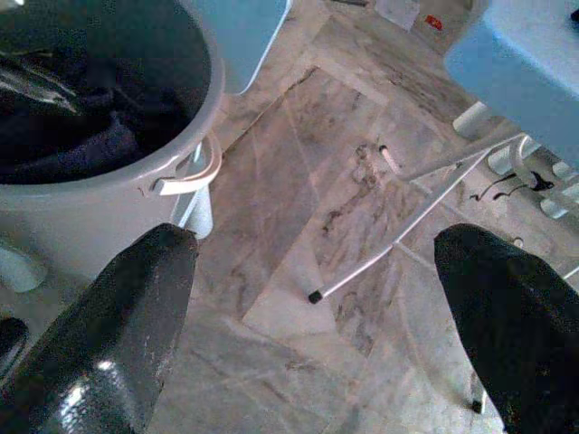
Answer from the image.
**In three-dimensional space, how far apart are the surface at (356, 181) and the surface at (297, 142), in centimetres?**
21.4 centimetres.

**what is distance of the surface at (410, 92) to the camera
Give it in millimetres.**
1389 millimetres.

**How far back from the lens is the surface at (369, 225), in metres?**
1.053 metres.

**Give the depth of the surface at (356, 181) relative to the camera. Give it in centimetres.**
111.1 centimetres.

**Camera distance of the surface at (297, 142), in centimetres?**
110.2 centimetres.

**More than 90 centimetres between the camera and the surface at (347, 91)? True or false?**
True.

